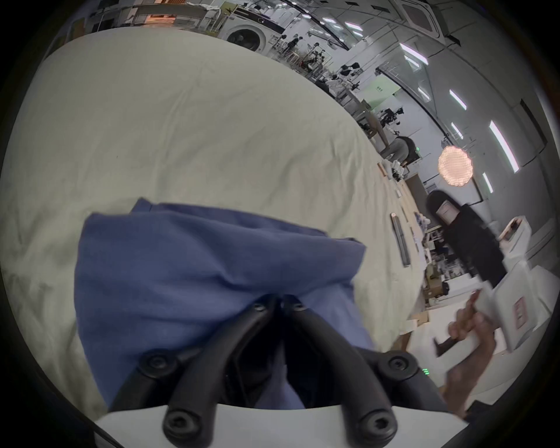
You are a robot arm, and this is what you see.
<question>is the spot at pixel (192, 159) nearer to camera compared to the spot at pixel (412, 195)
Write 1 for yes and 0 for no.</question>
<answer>1</answer>
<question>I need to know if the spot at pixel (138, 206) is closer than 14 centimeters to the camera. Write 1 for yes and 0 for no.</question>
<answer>1</answer>
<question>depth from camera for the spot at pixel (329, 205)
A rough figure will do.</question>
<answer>around 23 centimeters</answer>
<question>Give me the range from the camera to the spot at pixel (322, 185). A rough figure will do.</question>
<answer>around 24 centimeters</answer>
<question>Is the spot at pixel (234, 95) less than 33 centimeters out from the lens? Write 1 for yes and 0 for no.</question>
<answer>1</answer>
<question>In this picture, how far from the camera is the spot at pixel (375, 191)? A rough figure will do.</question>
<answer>around 41 centimeters</answer>
